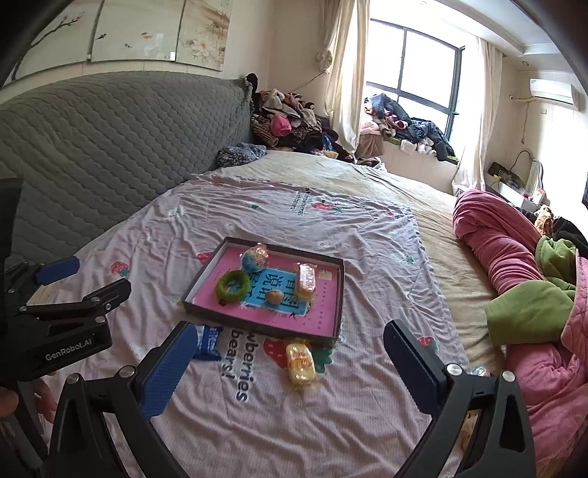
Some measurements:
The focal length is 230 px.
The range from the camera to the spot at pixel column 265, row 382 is 0.312 metres.
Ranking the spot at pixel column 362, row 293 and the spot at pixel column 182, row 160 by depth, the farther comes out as the spot at pixel column 182, row 160.
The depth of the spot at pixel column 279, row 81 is 2.046 metres.
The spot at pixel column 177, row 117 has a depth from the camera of 0.838 metres.
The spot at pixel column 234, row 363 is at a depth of 0.340 metres.
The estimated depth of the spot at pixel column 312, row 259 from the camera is 0.556 metres.
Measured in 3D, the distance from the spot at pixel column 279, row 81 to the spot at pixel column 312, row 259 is 2.553 metres.
